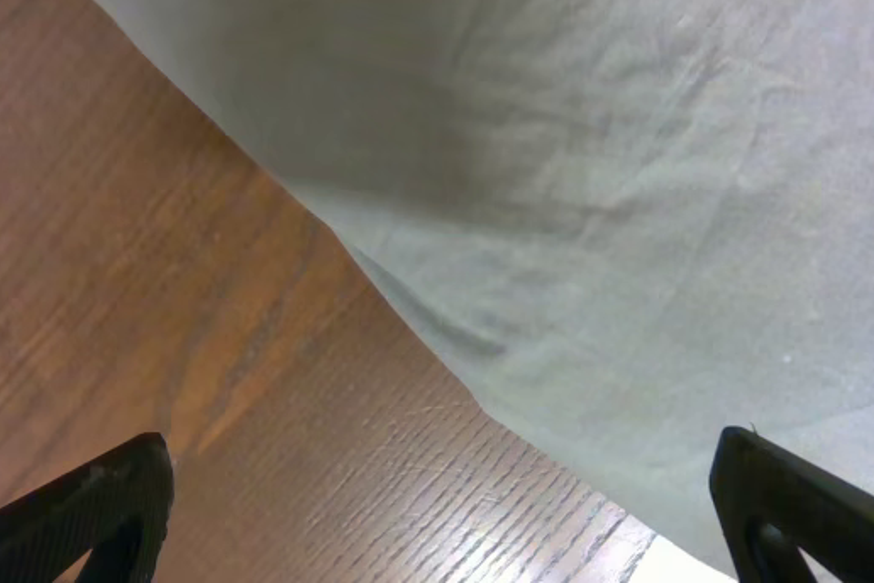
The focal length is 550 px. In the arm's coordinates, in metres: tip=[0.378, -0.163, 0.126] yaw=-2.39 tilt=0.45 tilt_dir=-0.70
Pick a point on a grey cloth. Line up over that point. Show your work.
Grey cloth: at (636, 168)
Going straight down, the gripper lands at: (454, 377)
Offset right in the image ≈ 0.061 m
Offset up in the image ≈ 0.073 m
Image right, in the arm's axes = (cos(yaw), sin(yaw)) = (cos(-2.39), sin(-2.39)) = (-0.731, -0.683)
Image up, in the arm's axes = (-sin(yaw), cos(yaw)) = (0.683, -0.731)
Move = offset right × image right + offset up × image up = 0.061 × (-0.731, -0.683) + 0.073 × (0.683, -0.731) = (0.005, -0.095) m
Goal = tip + move = (0.378, -0.163) + (0.005, -0.095) = (0.383, -0.258) m
Distance to move = √(0.005² + (-0.095)²) = 0.095 m
Lined up before moving (within 0.02 m)? 0.095 ≥ 0.02, so no
